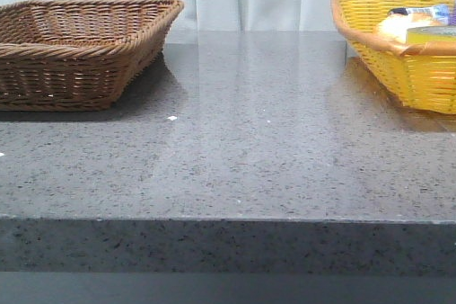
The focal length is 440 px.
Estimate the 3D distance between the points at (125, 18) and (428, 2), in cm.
46.1
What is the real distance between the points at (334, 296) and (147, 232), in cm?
13.2
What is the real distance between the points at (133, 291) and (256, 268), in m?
0.092
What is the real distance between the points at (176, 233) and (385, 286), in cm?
14.4
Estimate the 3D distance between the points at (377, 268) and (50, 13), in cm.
61.2
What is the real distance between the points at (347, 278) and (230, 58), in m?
0.632
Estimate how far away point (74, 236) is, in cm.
25.7
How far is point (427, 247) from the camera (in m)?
0.255
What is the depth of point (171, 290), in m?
0.295
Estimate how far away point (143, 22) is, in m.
0.662
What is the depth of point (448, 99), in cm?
36.2
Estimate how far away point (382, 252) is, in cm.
25.7
